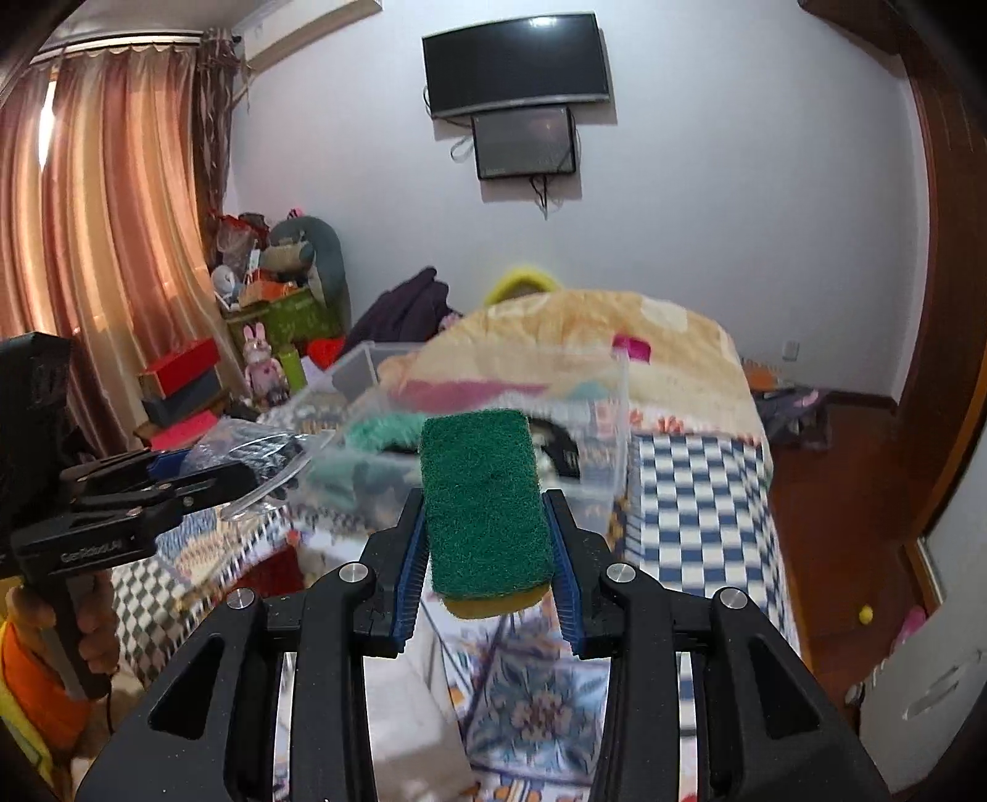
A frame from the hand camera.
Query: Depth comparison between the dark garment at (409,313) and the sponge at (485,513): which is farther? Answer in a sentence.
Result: Between the dark garment at (409,313) and the sponge at (485,513), the greater distance from the camera belongs to the dark garment.
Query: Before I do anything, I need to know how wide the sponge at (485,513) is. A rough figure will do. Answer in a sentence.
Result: A gripper closing on the sponge at (485,513) needs an opening of about 3 cm.
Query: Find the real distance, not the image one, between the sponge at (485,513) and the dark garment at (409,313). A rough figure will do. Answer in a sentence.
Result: Measured point to point, the sponge at (485,513) and the dark garment at (409,313) are 95 cm apart.
